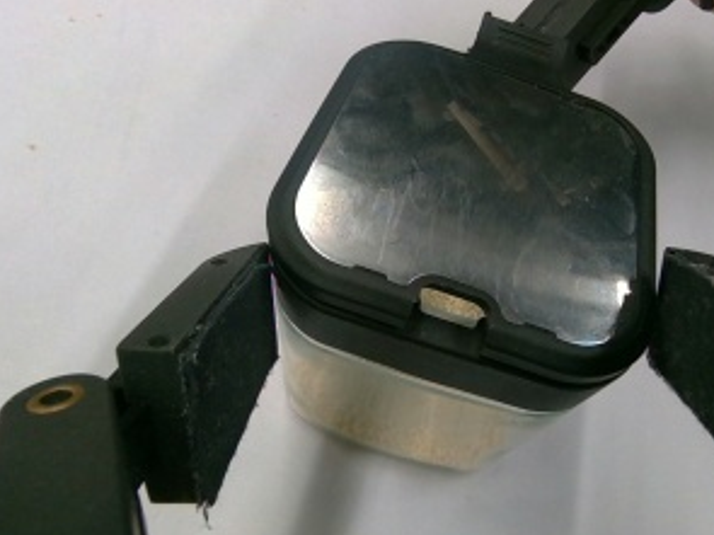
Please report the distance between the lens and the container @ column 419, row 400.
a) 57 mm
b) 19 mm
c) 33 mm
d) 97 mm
d
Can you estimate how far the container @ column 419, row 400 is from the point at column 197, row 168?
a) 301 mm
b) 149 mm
b
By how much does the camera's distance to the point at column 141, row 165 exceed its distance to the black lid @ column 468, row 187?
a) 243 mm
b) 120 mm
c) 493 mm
b
